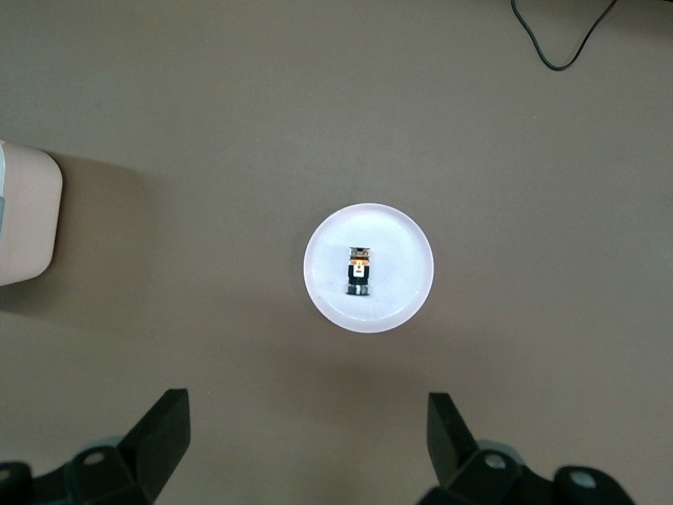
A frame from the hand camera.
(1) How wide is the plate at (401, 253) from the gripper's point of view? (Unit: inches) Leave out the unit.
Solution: 7.3
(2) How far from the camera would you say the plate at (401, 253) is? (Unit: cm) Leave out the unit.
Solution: 58.4
